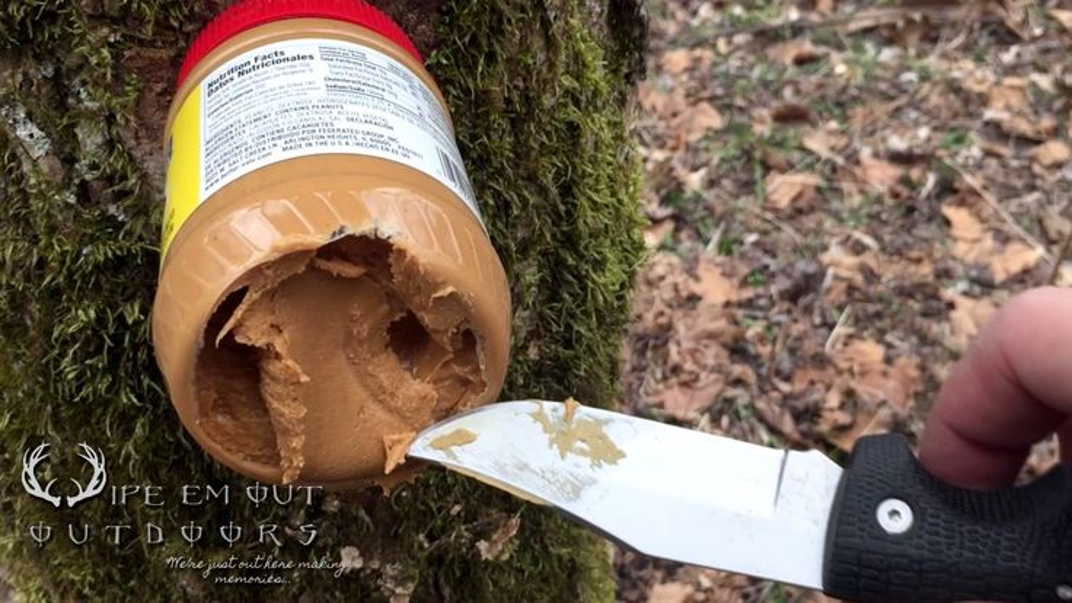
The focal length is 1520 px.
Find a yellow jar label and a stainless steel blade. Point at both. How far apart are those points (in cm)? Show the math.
Yellow jar label: at (305, 120), depth ≈ 36.6 cm
Stainless steel blade: at (651, 485), depth ≈ 39.4 cm
Difference in the image plane ≈ 12.5 cm
Depth difference = 39.4 - 36.6 = 2.8 cm
Total distance = √(difference in the image plane² + depth difference²) = √(12.5² + 2.8²) = 12.8 cm
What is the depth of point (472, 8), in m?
0.418
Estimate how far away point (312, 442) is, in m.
0.375
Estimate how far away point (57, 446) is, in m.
0.442
